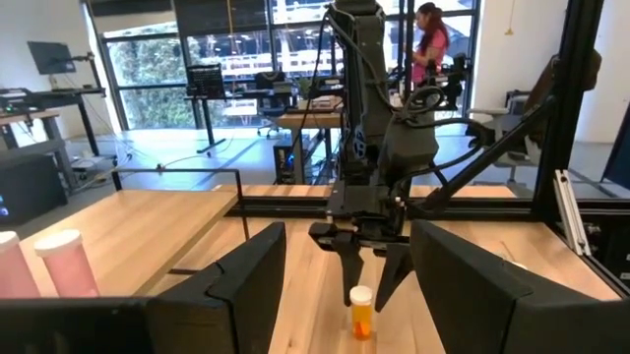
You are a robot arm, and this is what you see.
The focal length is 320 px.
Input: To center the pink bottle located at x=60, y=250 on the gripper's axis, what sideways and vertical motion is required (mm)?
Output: 196 to the left, 70 down
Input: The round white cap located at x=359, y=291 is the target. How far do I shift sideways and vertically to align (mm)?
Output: 38 to the right, 197 down
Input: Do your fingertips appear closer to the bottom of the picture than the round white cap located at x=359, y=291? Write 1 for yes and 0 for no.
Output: 0
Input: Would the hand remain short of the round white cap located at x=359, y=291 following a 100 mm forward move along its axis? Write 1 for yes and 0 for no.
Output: 1
